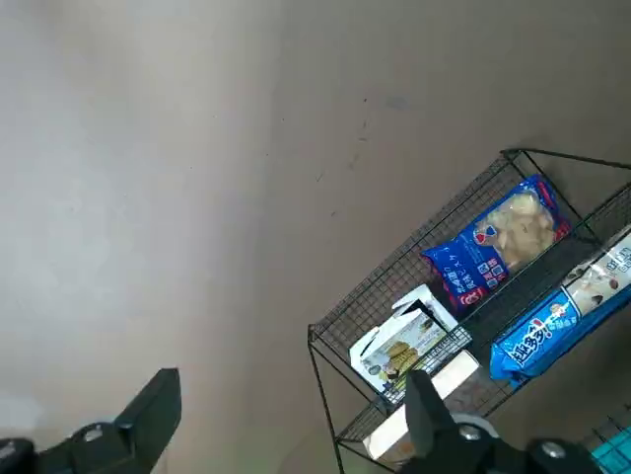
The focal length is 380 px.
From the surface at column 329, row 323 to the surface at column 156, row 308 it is 27.5 centimeters.
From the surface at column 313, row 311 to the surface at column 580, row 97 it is 49.9 centimeters.
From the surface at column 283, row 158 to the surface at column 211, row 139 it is 10.9 centimeters.
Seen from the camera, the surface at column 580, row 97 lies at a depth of 54.1 centimeters.
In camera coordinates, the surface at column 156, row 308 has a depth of 60.1 centimeters.
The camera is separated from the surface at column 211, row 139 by 55.9 centimeters.
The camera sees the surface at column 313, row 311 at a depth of 59.7 centimeters.
